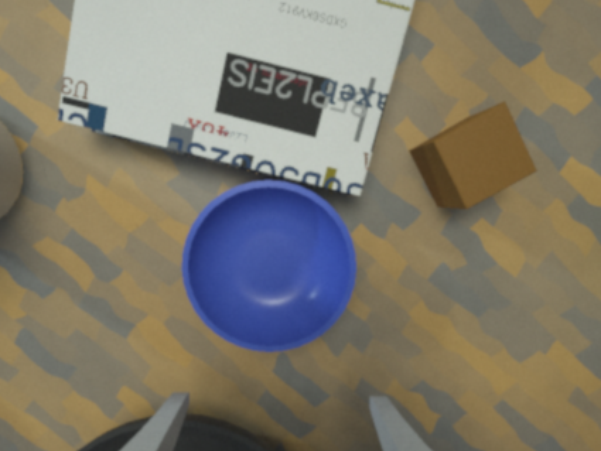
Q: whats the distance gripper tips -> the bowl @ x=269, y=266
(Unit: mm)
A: 75 mm
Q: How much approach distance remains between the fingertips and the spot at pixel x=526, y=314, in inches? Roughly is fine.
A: 3 in
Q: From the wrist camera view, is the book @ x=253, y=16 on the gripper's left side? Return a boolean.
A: true
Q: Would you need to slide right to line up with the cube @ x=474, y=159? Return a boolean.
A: true
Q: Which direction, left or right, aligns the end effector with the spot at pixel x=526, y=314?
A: right
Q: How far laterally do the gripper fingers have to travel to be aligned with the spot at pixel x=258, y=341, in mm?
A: left 11 mm
